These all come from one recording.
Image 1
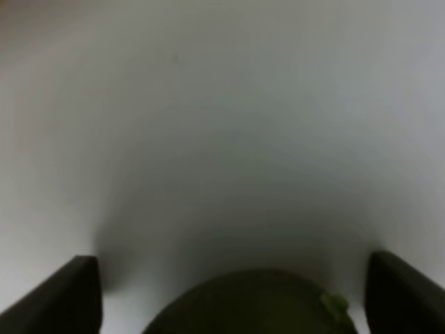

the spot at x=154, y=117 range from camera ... 11.2 cm
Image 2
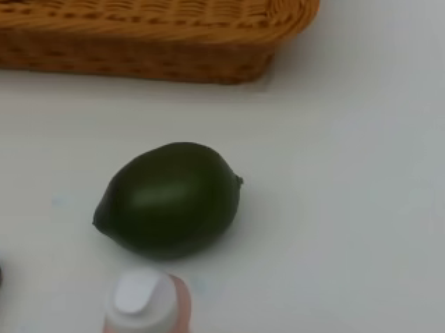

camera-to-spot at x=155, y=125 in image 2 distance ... 51.2 cm
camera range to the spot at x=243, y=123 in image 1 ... 11.3 cm
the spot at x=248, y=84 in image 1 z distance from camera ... 11.0 cm
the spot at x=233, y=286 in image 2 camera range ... 43.8 cm
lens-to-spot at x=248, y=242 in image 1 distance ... 12.3 cm
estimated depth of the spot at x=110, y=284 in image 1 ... 12.6 cm
